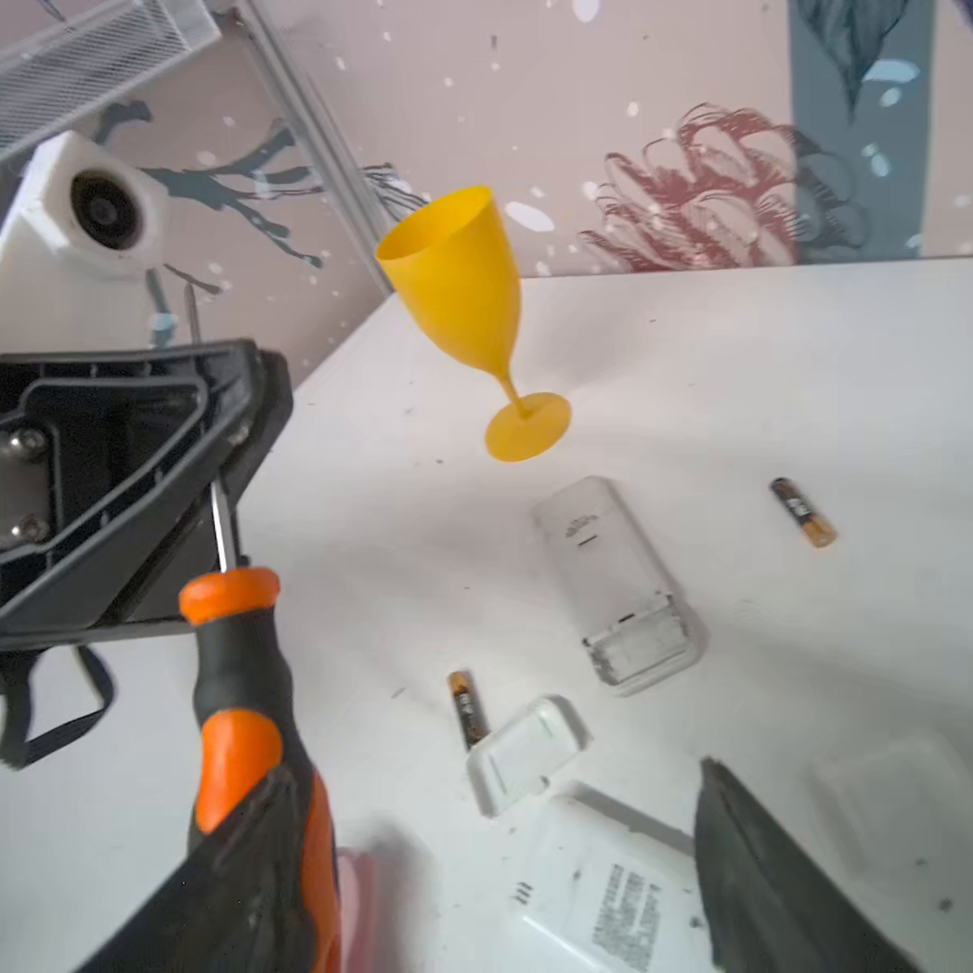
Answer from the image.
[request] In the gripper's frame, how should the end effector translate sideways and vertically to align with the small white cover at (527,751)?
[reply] The gripper should go 17 mm right and 151 mm down.
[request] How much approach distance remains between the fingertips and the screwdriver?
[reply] 20 mm more.
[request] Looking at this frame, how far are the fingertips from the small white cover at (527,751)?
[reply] I'd put it at 198 mm.
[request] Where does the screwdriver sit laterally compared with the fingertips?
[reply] It's 51 mm left.
